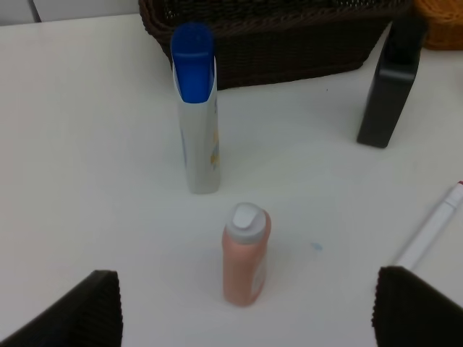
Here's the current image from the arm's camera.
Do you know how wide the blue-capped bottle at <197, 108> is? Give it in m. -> approximately 0.032 m
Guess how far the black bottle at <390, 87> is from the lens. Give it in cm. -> approximately 41.6 cm
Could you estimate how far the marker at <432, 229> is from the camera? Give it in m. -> approximately 0.426 m
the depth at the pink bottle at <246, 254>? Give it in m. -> approximately 0.310 m
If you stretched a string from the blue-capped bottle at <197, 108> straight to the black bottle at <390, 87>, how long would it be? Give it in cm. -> approximately 19.1 cm
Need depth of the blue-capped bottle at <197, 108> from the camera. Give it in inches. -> approximately 13.6 in
